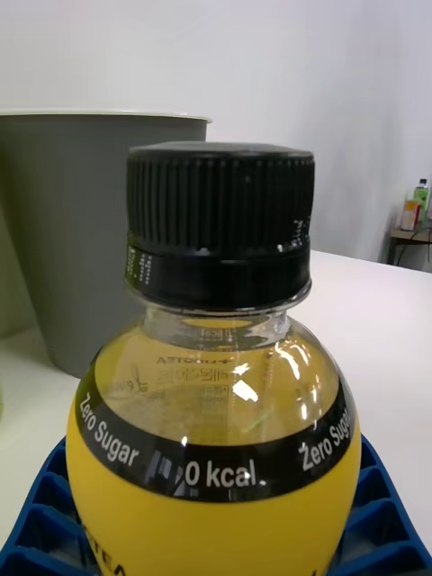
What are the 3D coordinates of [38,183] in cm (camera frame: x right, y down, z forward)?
(-12.6, -7.6, 25.1)

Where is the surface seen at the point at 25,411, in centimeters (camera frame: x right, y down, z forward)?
(-16.0, 10.3, 29.6)

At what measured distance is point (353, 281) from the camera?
610mm

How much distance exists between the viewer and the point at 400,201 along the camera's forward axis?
152.3 centimetres

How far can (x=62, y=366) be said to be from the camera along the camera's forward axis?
34.6 centimetres

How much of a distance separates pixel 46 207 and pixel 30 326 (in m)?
0.240

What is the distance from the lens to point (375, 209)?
4.263 feet

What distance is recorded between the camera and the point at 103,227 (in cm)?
26.7

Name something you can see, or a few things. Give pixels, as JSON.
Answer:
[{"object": "PET bottle", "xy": [217, 432]}]

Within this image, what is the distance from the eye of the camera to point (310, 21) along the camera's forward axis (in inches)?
27.88

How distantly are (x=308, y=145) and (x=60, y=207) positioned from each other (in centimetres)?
71.1

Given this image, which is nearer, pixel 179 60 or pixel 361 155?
pixel 179 60

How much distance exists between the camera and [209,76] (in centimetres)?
54.3

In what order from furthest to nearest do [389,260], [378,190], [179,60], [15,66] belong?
[389,260] → [378,190] → [179,60] → [15,66]

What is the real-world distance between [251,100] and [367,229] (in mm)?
830

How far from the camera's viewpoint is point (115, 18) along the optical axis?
41.4 centimetres

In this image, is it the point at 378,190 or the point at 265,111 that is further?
the point at 378,190

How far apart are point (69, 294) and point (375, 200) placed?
1.250 m
